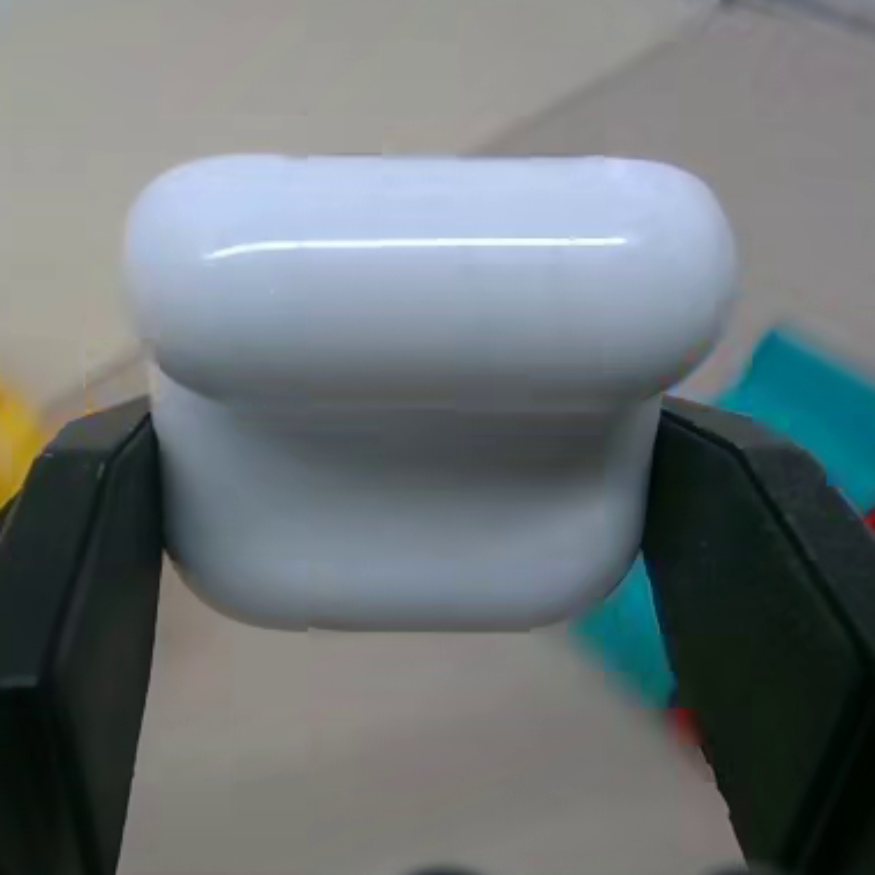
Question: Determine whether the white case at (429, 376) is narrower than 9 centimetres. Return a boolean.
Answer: true

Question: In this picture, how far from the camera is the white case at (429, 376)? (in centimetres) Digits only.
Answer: 7

